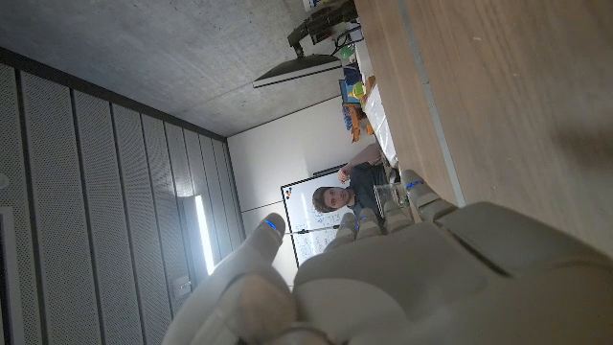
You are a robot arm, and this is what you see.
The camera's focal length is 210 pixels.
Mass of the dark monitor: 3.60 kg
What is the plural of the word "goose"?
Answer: Geese
Determine the distance from point <344, 135> to the table located at <498, 87>. (in cm) Round it. Don't use digits.
Answer: Two hundred twenty-three centimetres.
How much is the distance from point <283, 20> to the person located at <356, 195> (cm)? Round it. Don't use digits.
Answer: One hundred fifteen centimetres.
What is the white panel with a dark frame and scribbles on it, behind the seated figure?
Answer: A whiteboard
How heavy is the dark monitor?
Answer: 3.60 kg
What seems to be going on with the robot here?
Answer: The robot hand is held open beside a table while a person sits across from it.
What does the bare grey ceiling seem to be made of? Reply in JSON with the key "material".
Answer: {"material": "concrete"}
